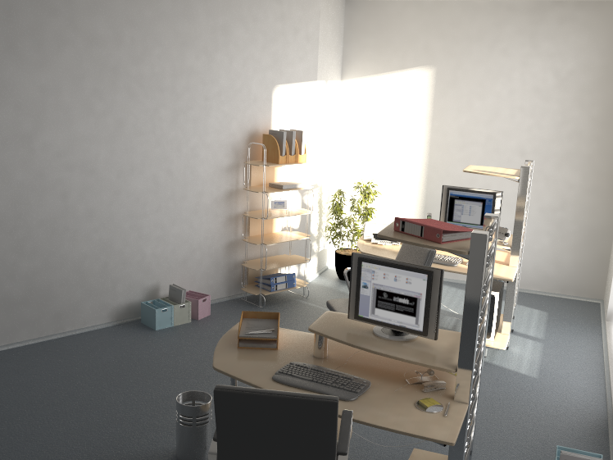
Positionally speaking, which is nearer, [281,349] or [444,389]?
[444,389]

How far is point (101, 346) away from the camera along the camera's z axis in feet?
19.2

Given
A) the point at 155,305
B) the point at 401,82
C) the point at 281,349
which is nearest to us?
the point at 281,349

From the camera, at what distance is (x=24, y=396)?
4.91 metres

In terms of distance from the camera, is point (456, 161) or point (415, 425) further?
point (456, 161)

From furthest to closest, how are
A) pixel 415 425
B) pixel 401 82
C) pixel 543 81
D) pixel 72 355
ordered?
pixel 401 82 > pixel 543 81 > pixel 72 355 > pixel 415 425

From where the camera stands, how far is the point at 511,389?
5.42 metres

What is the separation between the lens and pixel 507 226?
7.87 metres

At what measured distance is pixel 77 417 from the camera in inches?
183

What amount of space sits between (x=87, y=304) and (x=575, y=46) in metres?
5.28

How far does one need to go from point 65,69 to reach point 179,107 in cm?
109

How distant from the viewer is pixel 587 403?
5.25 meters

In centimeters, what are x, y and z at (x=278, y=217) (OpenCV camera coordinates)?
(-27, -12, 689)

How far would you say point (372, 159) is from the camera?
8.25 meters

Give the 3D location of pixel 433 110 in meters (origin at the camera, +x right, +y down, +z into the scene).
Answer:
(1.37, -1.29, 7.91)

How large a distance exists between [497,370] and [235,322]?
231 centimetres

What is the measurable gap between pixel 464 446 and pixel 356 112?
525 cm

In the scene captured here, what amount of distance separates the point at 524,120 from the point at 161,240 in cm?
392

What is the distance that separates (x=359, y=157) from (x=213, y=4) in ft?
8.54

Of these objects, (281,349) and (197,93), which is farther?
(197,93)

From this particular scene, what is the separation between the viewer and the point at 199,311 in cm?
657

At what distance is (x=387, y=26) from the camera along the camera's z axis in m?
7.92

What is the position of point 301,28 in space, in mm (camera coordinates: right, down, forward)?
(-55, -1976, 7194)
